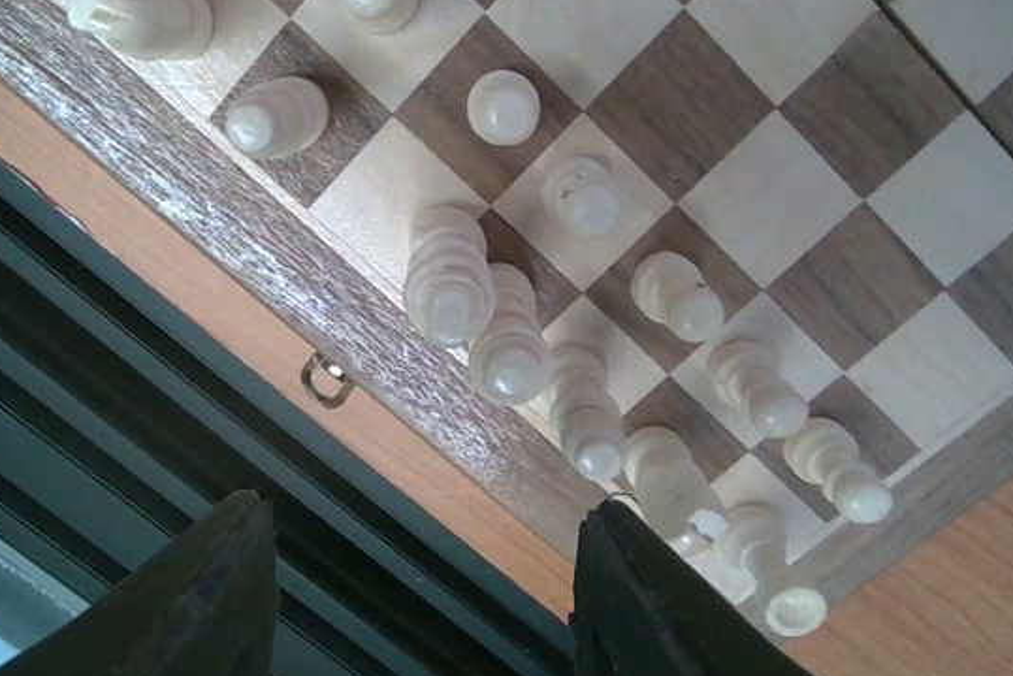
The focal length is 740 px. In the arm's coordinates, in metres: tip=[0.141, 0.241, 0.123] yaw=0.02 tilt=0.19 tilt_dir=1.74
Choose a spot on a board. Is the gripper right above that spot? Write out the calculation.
Board: pixel (786, 142)
Where the gripper would land: (446, 323)
Gap right in the image ≈ 0.076 m
Gap up in the image ≈ 0.044 m
Image right, in the arm's axes = (cos(yaw), sin(yaw)) = (cos(0.02), sin(0.02)) = (1.000, 0.020)
Image up, in the arm's axes = (-sin(yaw), cos(yaw)) = (-0.020, 1.000)
Move = gap right · image right + gap up · image up = 0.076 · (1.000, 0.020) + 0.044 · (-0.020, 1.000) = (0.075, 0.046) m
New position = tip + move = (0.141, 0.241) + (0.075, 0.046) = (0.216, 0.287) m
Distance to move = √(0.075² + 0.046²) = 0.088 m
Lined up (within 0.02 m)? 0.088 ≥ 0.02, so no
